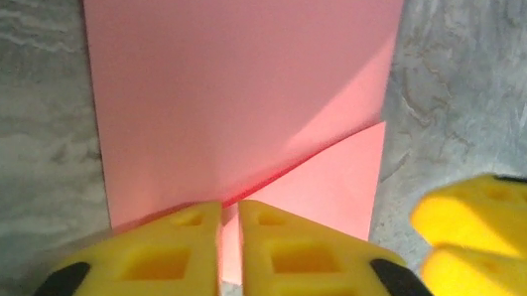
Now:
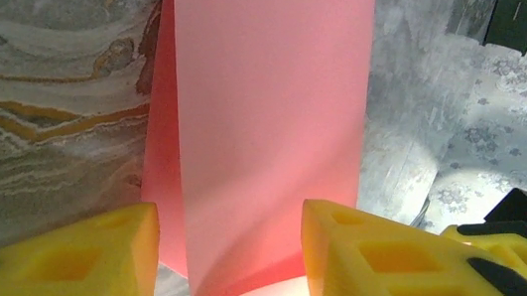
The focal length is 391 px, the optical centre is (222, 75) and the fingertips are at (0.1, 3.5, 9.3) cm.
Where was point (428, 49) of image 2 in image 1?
[518, 22]
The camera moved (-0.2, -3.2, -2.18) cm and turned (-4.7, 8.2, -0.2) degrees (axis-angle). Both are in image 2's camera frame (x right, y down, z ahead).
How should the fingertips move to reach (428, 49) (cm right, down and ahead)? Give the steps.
In image 1: (518, 22)
Lens distortion: small
Without the rotation = (518, 22) rotated by (4.7, -8.2, 0.2) degrees = (442, -4)
Parallax in y = -4 - 49 = -53 px
Pixels from centre = -4 - 75 = -79 px
Depth = (focal length * move down - pixels from centre * move ahead) / parallax = (391 * (-3.2) - (-79) * (-2.18)) / (-53) = (-1251.2 - 172.22) / (-53) = -1423.42 / (-53) = 26.9 cm
Right of the camera ≈ 14.4 cm
Down from the camera ≈ -1.8 cm
From the fingertips = (right, down, depth) - fingertips = (14.4, -1.8, 26.9) - (0.1, 3.5, 9.3) = (14.3, -5.3, 17.6) cm
Is that point where the fingertips would close? no
